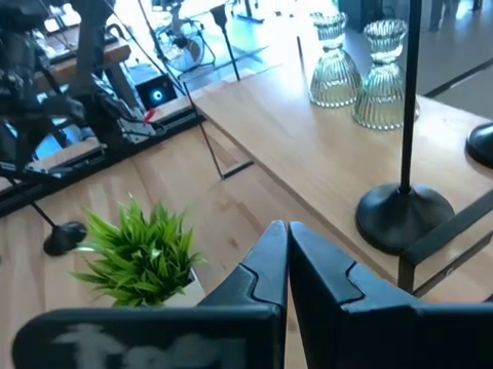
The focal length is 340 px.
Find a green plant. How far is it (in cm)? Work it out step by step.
Location: (141, 268)
Endpoints: (89, 241), (189, 268)
Apparent size = sqrt((189 - 89)^2 + (268 - 241)^2) = 104 px
True size ≈ 9.7 cm
Distance = focal length * true size / apparent size = 340 * 9.7 / 104 = 31.7 cm
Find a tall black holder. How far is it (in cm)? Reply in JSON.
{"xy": [403, 210], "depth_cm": 22.8}
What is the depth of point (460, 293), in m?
0.34
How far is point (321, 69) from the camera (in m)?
0.40
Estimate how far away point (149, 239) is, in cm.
30.6
